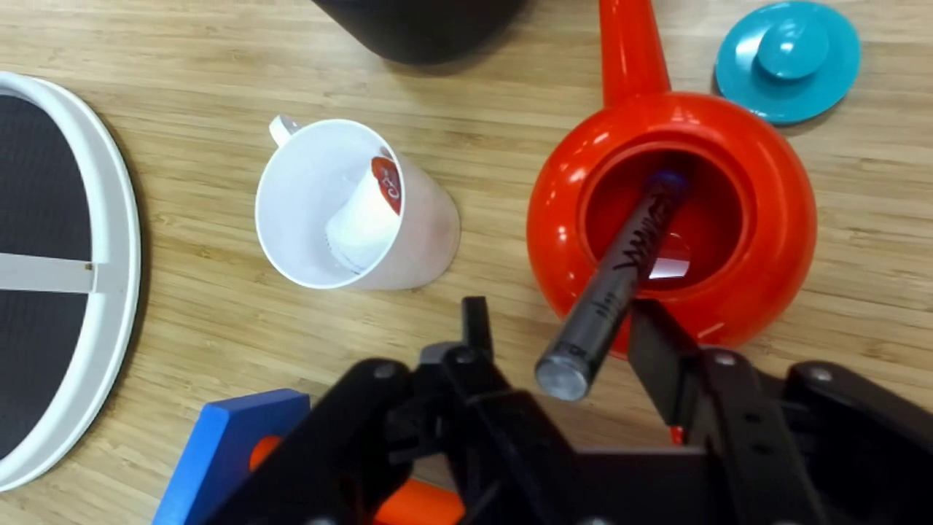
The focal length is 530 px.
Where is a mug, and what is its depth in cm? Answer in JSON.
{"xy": [429, 227], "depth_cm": 24.4}
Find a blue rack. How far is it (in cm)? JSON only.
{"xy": [216, 452], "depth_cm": 21.9}
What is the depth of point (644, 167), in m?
0.204
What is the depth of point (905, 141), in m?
0.231
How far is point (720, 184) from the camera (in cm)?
19.1
